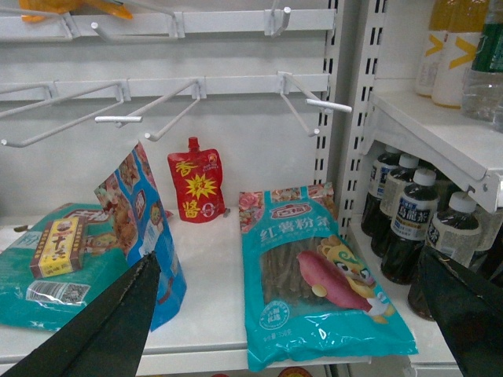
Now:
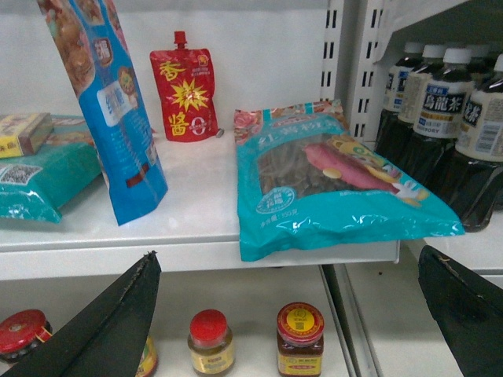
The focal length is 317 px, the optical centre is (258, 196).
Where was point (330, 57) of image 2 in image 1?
[322, 147]
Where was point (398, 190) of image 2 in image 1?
[370, 306]
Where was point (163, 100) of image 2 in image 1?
[178, 191]
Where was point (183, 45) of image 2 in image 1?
[196, 149]
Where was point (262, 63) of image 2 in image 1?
[263, 154]
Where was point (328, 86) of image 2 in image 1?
[321, 169]
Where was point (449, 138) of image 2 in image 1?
[418, 240]
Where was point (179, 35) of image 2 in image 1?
[192, 142]
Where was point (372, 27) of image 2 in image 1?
[358, 125]
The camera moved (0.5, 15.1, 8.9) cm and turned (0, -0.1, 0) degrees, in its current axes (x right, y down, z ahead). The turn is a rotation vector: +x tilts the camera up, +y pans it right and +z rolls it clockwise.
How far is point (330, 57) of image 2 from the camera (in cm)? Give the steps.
Match in image 1: (322, 147)
Lens distortion: small
Corrected for the turn = (322, 147) rotated by (0, 0.1, 0) degrees = (323, 147)
Parallax in y = 147 − 57 = 90 px
Pixels from centre = 147 − 196 = -49 px
Depth = (focal length × move down − pixels from centre × move ahead) ÷ parallax = (317 × 15.1 − (-49) × 8.9) ÷ 90 = (4786.7 − (-436.1)) ÷ 90 = 5222.8 ÷ 90 = 58.0 cm
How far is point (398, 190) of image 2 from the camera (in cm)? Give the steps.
Match in image 1: (370, 306)
Lens distortion: small
Corrected for the turn = (370, 306) rotated by (0, 0.1, 0) degrees = (371, 306)
Parallax in y = 306 − 190 = 116 px
Pixels from centre = 306 − 196 = 110 px
Depth = (focal length × move down − pixels from centre × move ahead) ÷ parallax = (317 × 15.1 − 110 × 8.9) ÷ 116 = (4786.7 − 979) ÷ 116 = 3807.7 ÷ 116 = 32.8 cm
